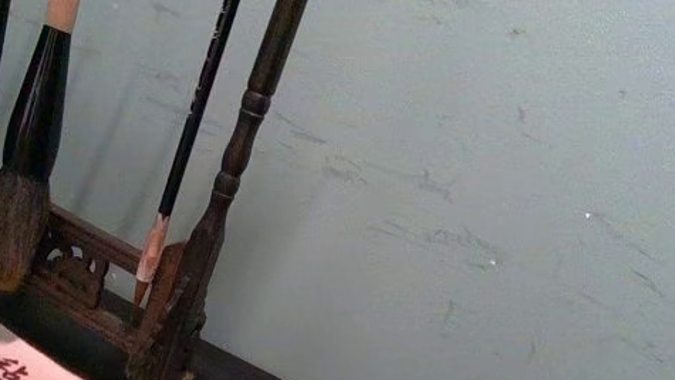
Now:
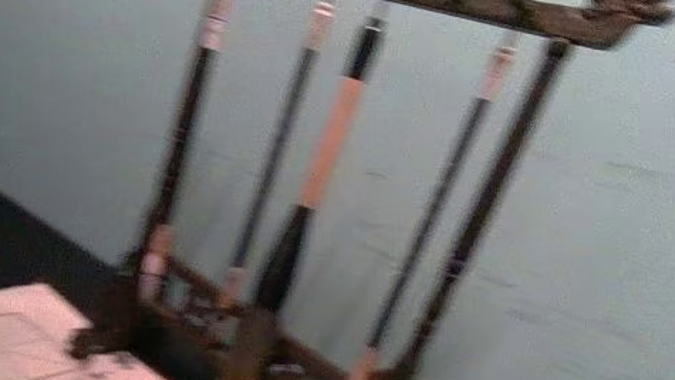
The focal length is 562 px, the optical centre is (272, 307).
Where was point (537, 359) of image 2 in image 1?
[353, 221]
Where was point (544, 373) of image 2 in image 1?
[361, 236]
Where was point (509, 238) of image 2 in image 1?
[319, 84]
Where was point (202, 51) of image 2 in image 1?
out of view
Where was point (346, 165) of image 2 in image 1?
out of view
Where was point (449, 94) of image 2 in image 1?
out of view
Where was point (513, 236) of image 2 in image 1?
[323, 82]
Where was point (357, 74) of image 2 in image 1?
out of view
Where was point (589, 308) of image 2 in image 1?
[402, 161]
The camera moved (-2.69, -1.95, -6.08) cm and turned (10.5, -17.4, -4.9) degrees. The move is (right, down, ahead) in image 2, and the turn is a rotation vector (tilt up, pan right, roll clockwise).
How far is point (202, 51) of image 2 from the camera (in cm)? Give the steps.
Same point in image 1: out of view, so can't triangulate
Estimated depth: about 39.3 cm
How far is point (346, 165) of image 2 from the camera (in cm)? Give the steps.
Same point in image 1: out of view, so can't triangulate
Estimated depth: about 49.3 cm
